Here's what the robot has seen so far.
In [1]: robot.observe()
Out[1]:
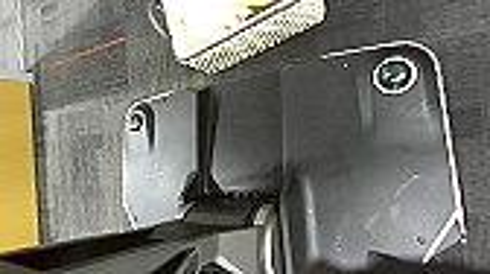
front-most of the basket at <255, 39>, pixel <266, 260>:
Pixel <266, 260>.
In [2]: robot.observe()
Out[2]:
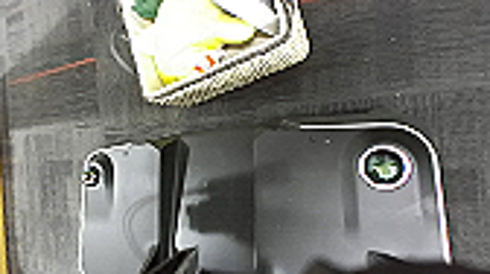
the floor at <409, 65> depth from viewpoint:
51.8 cm.
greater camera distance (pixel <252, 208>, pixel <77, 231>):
Pixel <77, 231>.
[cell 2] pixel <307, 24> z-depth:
60.4 cm.
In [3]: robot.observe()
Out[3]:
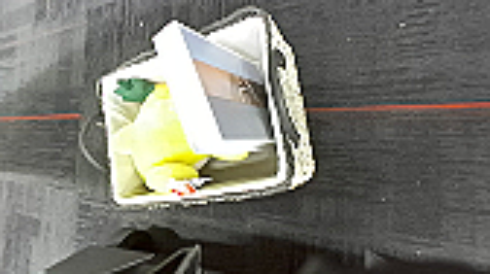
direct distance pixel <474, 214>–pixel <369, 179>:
15.3 cm.
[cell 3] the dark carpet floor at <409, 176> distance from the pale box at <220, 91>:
35.6 cm.
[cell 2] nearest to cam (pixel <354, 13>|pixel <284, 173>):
Pixel <284, 173>.
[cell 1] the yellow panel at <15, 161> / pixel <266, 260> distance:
149.8 cm.
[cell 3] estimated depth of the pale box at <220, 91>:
33.9 cm.
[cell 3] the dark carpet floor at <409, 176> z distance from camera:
43.5 cm.
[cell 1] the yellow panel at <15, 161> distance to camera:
129.3 cm.
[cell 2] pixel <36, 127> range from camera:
111.9 cm.
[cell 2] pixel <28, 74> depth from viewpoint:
113.1 cm.
